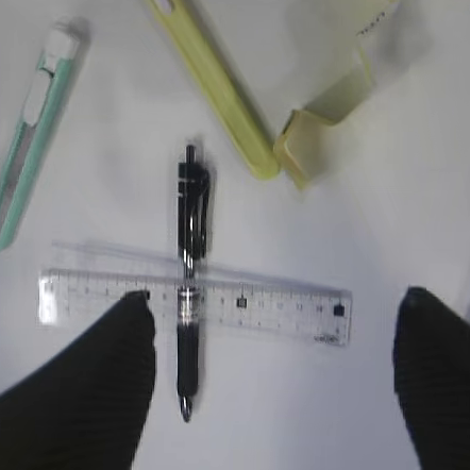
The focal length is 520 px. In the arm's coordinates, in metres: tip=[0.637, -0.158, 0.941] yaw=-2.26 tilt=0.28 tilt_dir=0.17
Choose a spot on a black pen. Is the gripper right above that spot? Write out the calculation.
Black pen: pixel (189, 280)
Where the gripper would land: (326, 176)
Error right in the image ≈ -0.069 m
Error up in the image ≈ -0.055 m
Image right, in the arm's axes = (cos(yaw), sin(yaw)) = (cos(-2.26), sin(-2.26)) = (-0.636, -0.772)
Image up, in the arm's axes = (-sin(yaw), cos(yaw)) = (0.772, -0.636)
Move = error right × image right + error up × image up = -0.069 × (-0.636, -0.772) + (-0.055) × (0.772, -0.636) = (0.001, 0.088) m
New position = tip + move = (0.637, -0.158) + (0.001, 0.088) = (0.638, -0.070) m
Length of the move = √(0.001² + 0.088²) = 0.088 m
Lined up (within 0.02 m)? 0.088 ≥ 0.02, so no
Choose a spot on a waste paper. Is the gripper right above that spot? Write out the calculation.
Waste paper: pixel (342, 55)
Where the gripper would land: (326, 176)
Error right in the image ≈ 0.005 m
Error up in the image ≈ 0.058 m
Image right, in the arm's axes = (cos(yaw), sin(yaw)) = (cos(-2.26), sin(-2.26)) = (-0.636, -0.772)
Image up, in the arm's axes = (-sin(yaw), cos(yaw)) = (0.772, -0.636)
Move = error right × image right + error up × image up = 0.005 × (-0.636, -0.772) + 0.058 × (0.772, -0.636) = (0.042, -0.041) m
New position = tip + move = (0.637, -0.158) + (0.042, -0.041) = (0.679, -0.199) m
Length of the move = √(0.042² + (-0.041)²) = 0.059 m
Lined up (within 0.02 m)? 0.059 ≥ 0.02, so no
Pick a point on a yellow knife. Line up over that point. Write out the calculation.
Yellow knife: pixel (212, 71)
Where the gripper would land: (326, 176)
Error right in the image ≈ -0.058 m
Error up in the image ≈ 0.051 m
Image right, in the arm's axes = (cos(yaw), sin(yaw)) = (cos(-2.26), sin(-2.26)) = (-0.636, -0.772)
Image up, in the arm's axes = (-sin(yaw), cos(yaw)) = (0.772, -0.636)
Move = error right × image right + error up × image up = -0.058 × (-0.636, -0.772) + 0.051 × (0.772, -0.636) = (0.076, 0.012) m
New position = tip + move = (0.637, -0.158) + (0.076, 0.012) = (0.713, -0.146) m
Length of the move = √(0.076² + 0.012²) = 0.077 m
Lined up before moving (within 0.02 m)? 0.077 ≥ 0.02, so no
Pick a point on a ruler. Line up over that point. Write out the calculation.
Ruler: pixel (223, 305)
Where the gripper would land: (326, 176)
Error right in the image ≈ -0.051 m
Error up in the image ≈ -0.068 m
Image right, in the arm's axes = (cos(yaw), sin(yaw)) = (cos(-2.26), sin(-2.26)) = (-0.636, -0.772)
Image up, in the arm's axes = (-sin(yaw), cos(yaw)) = (0.772, -0.636)
Move = error right × image right + error up × image up = -0.051 × (-0.636, -0.772) + (-0.068) × (0.772, -0.636) = (-0.020, 0.083) m
New position = tip + move = (0.637, -0.158) + (-0.020, 0.083) = (0.617, -0.075) m
Length of the move = √((-0.020)² + 0.083²) = 0.085 m
Lined up before moving (within 0.02 m)? 0.085 ≥ 0.02, so no
